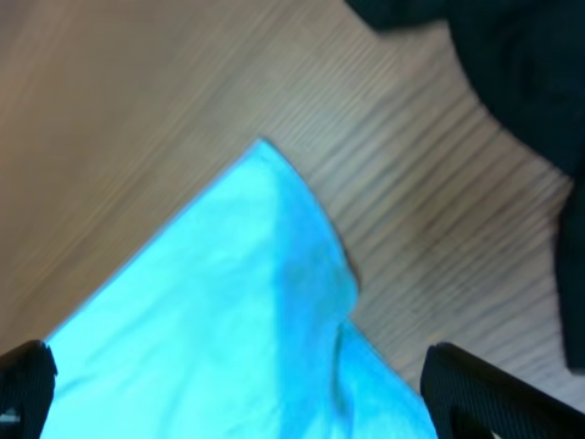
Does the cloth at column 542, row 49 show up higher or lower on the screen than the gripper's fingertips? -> Higher.
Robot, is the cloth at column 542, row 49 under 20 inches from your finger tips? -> Yes.
